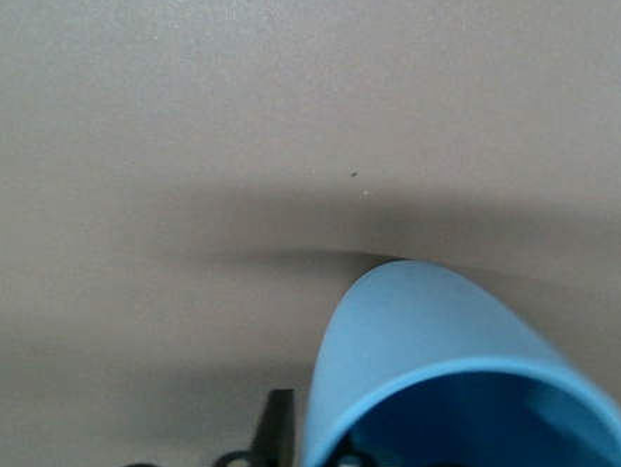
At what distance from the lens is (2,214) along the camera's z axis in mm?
197

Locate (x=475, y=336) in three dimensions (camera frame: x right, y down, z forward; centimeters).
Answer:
(4.0, 2.5, 13.2)

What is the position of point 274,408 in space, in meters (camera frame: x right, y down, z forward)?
(-0.010, 0.048, 0.151)

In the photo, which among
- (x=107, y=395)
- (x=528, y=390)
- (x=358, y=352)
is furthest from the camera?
(x=107, y=395)

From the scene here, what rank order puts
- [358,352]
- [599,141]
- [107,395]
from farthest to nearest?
[107,395] > [599,141] > [358,352]

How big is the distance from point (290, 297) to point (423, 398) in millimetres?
65

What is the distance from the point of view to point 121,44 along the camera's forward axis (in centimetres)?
18.0

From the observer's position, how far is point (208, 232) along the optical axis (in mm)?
200

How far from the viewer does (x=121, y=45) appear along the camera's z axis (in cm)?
18.0

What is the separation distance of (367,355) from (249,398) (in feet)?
0.327

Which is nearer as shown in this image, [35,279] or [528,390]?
[528,390]

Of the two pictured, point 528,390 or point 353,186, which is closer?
point 528,390

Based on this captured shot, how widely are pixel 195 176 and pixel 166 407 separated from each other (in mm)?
94

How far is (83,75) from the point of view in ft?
0.601

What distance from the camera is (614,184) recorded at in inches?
7.74

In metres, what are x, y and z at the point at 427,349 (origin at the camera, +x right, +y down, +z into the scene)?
(0.027, 0.027, 0.125)

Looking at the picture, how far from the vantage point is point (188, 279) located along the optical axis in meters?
0.205

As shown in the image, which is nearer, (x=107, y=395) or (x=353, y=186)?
(x=353, y=186)

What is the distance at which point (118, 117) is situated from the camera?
0.187 metres

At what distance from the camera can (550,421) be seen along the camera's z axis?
158 millimetres

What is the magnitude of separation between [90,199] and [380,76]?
110 millimetres

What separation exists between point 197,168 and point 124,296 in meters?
0.056
